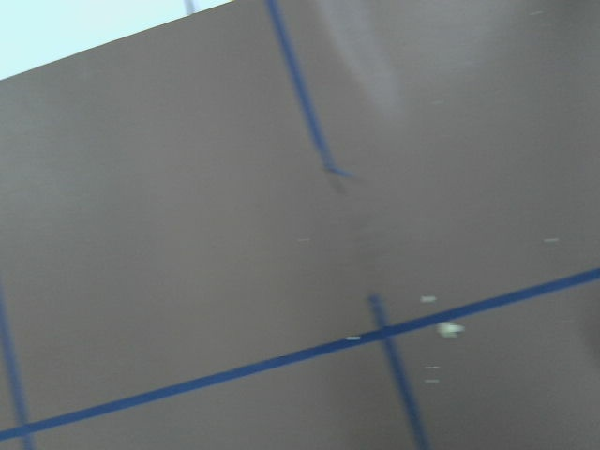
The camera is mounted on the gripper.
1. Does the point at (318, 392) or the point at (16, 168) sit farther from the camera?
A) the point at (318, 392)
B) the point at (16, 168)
B
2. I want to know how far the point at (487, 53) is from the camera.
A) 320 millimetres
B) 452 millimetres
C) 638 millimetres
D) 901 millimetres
B
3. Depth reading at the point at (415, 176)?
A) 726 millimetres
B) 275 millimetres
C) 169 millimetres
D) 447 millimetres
D
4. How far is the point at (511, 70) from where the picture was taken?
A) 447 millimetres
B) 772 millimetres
A
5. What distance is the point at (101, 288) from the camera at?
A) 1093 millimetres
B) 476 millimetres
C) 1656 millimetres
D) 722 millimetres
B
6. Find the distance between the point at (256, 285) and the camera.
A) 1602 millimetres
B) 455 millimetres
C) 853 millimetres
B
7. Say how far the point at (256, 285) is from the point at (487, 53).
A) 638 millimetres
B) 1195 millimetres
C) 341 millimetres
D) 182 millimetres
C
